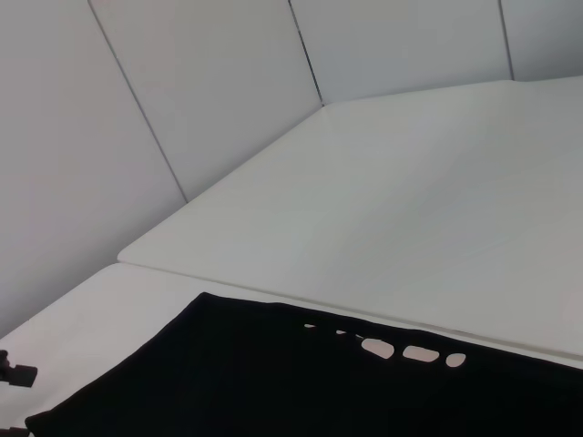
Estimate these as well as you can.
From where the picture was taken, the pale gaps seen at (377,349) is about four hundred thirty-nine millimetres away.
From where the picture was taken, point (322,368) is about four hundred forty-six millimetres away.
From where the picture was taken, point (176,72) is about nine hundred twenty-six millimetres away.
